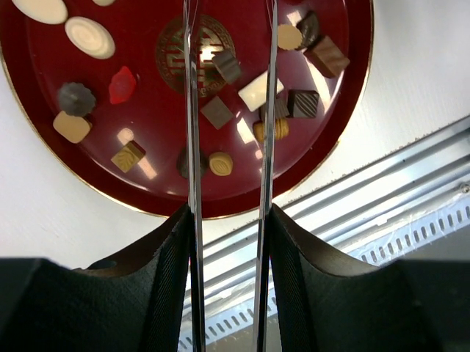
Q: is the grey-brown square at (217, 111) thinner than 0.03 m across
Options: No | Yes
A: Yes
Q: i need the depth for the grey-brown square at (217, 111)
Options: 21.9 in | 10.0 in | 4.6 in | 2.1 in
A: 10.0 in
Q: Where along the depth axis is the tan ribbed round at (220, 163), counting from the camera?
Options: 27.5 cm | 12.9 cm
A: 27.5 cm
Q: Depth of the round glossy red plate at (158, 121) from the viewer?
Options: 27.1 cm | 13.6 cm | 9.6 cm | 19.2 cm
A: 27.1 cm
